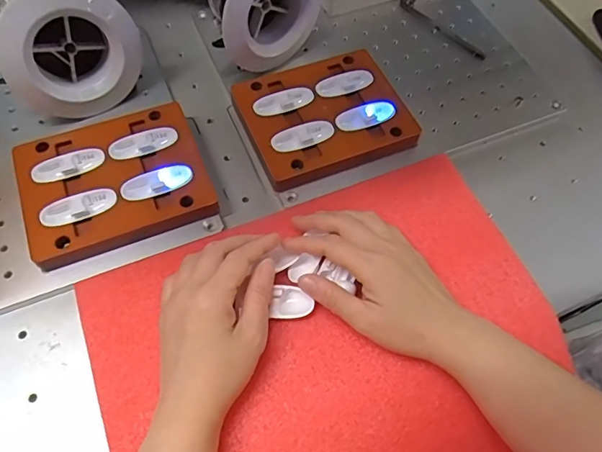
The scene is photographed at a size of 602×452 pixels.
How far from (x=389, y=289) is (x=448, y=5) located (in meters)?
0.40

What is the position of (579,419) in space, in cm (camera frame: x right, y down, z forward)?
(17.3, 12.1, 28.8)

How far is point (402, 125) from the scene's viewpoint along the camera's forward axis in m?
0.43

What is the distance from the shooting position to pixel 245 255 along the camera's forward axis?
1.092 ft

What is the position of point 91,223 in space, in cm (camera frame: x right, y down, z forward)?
(-17.0, -0.2, 37.6)

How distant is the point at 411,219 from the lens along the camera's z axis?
408 millimetres

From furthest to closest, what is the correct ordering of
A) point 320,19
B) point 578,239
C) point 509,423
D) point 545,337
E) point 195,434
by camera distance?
point 320,19 → point 578,239 → point 545,337 → point 509,423 → point 195,434

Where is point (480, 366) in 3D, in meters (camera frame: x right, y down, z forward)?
(0.120, 0.094, 0.309)

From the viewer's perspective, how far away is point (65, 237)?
0.37 m

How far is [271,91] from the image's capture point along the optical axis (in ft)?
1.46

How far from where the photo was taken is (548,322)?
1.211 feet

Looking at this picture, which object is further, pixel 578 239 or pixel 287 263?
pixel 578 239

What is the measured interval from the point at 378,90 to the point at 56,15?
28.9 cm

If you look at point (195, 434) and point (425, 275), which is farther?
point (425, 275)

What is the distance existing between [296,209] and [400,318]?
139 millimetres

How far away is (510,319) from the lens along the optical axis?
0.37 meters

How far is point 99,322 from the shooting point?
353 mm

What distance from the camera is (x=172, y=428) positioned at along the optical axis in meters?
0.28

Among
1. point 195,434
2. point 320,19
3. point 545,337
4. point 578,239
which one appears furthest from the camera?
point 320,19

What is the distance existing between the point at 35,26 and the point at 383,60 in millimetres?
331

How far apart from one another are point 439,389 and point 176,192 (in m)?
0.26

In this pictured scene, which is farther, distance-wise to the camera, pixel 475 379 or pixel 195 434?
pixel 475 379

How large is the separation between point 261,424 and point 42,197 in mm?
253
